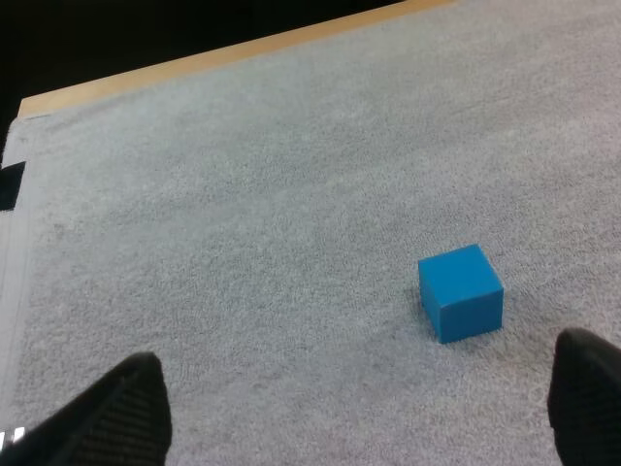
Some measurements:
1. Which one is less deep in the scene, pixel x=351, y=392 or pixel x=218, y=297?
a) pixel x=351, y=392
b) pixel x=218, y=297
a
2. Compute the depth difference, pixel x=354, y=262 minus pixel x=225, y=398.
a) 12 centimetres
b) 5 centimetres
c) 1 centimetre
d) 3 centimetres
b
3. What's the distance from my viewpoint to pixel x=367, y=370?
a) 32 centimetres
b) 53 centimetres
a
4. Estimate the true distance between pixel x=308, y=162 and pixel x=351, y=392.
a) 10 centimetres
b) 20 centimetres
b
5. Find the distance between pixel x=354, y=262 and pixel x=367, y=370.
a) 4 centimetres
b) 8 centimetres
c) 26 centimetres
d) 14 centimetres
b
